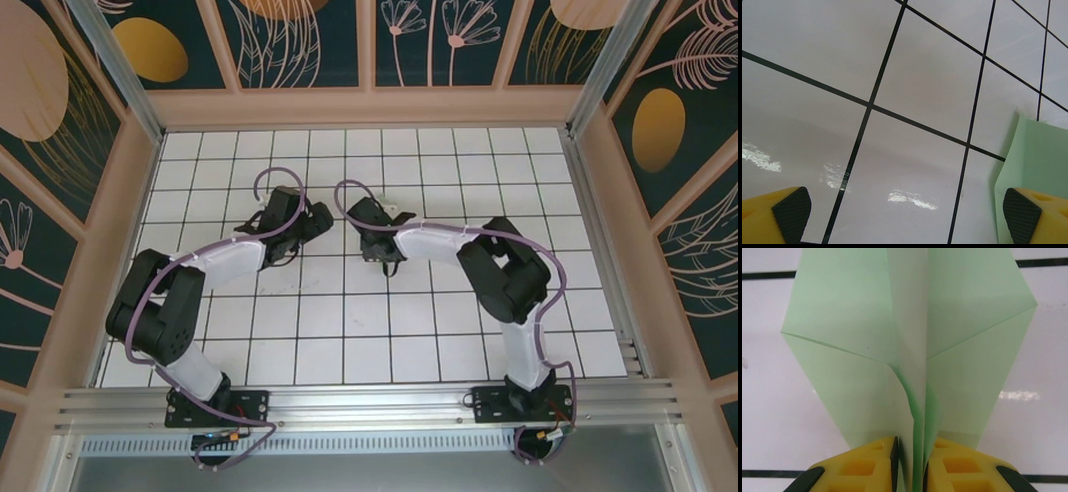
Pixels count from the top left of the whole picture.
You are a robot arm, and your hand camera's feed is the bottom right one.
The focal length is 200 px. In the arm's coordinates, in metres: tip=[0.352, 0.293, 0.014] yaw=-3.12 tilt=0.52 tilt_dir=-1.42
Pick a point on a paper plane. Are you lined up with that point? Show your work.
Paper plane: at (860, 365)
Going straight down, the gripper lands at: (909, 446)
Offset right in the image ≈ -0.023 m
Offset up in the image ≈ 0.039 m
Image right, in the arm's axes = (cos(yaw), sin(yaw)) = (cos(-3.12), sin(-3.12)) = (-1.000, -0.022)
Image up, in the arm's axes = (-sin(yaw), cos(yaw)) = (0.022, -1.000)
Move = offset right * image right + offset up * image up = -0.023 * (-1.000, -0.022) + 0.039 * (0.022, -1.000) = (0.024, -0.038) m
Target = tip + move = (0.352, 0.293) + (0.024, -0.038) = (0.376, 0.255) m
Distance to move = sqrt(0.024^2 + (-0.038)^2) = 0.045 m
Lined up (within 0.02 m)? 0.045 >= 0.02, so no
